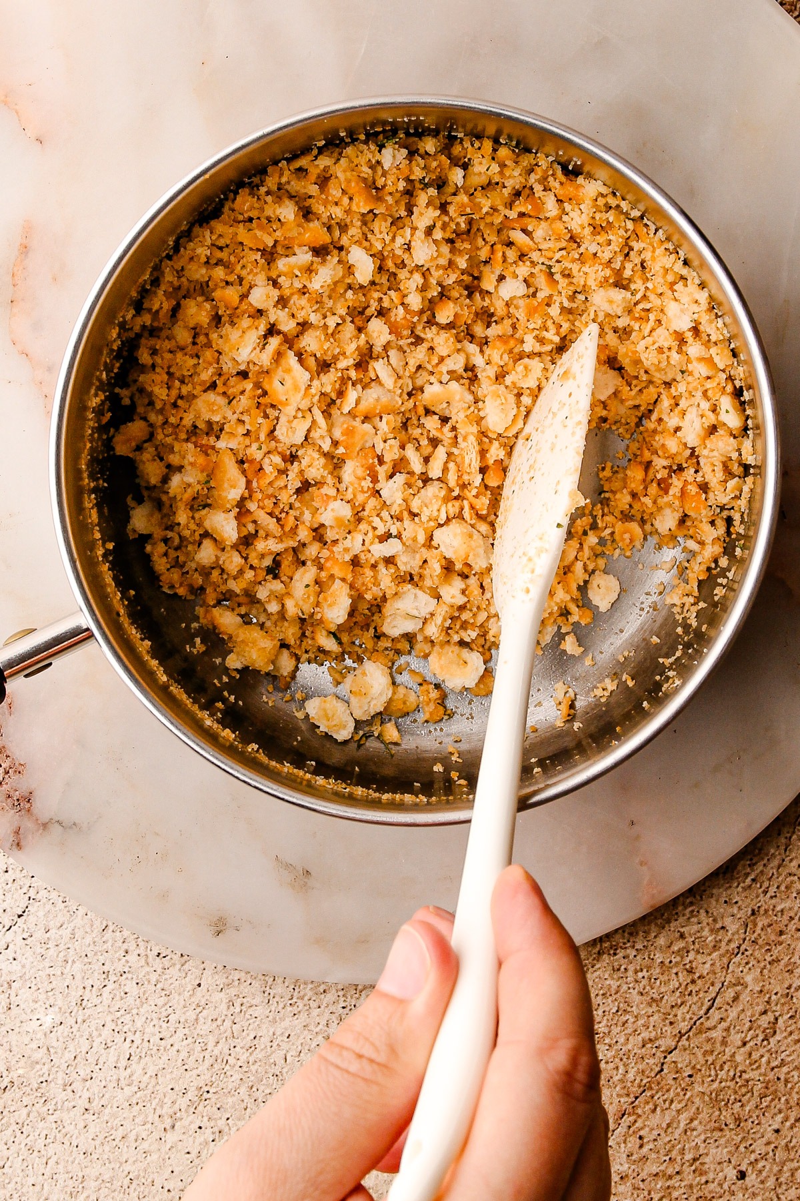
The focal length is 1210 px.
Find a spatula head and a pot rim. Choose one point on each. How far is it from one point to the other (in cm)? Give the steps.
Spatula head: pixel (545, 480), depth ~ 33.5 cm
Pot rim: pixel (757, 540), depth ~ 32.9 cm
Offset across the image ~ 6.0 cm
Depth offset = 33.5 - 32.9 = 0.6 cm
Total distance = sqrt(offset across the image**2 + depth offset**2) = sqrt(6.0**2 + 0.6**2) = 6.0 cm
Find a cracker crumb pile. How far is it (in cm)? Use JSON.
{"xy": [411, 408], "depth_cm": 37.2}
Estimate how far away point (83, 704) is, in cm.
39.5
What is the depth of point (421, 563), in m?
0.373
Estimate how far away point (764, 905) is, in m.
0.406
